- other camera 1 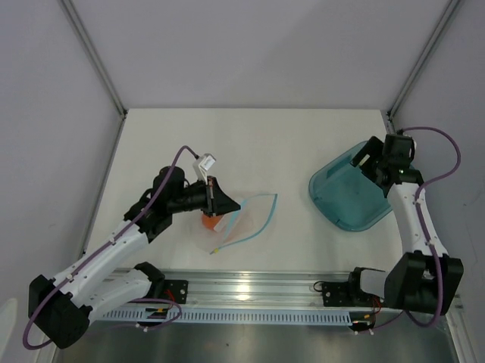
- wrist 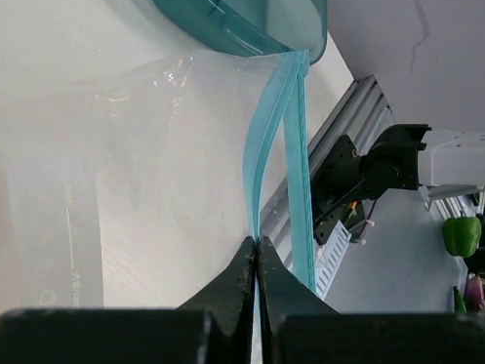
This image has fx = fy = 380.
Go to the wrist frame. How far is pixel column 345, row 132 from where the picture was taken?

The camera is 637 millimetres from pixel column 345, row 132.

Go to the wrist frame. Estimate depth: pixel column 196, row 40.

Roughly 453 millimetres from the viewpoint.

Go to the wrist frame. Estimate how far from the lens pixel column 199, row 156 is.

Around 419 millimetres.

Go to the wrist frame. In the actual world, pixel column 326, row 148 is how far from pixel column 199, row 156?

It's about 244 millimetres.

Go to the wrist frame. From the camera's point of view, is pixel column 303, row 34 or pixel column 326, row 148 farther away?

Pixel column 326, row 148 is more distant.

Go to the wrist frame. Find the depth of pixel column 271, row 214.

I'd say 475 millimetres.

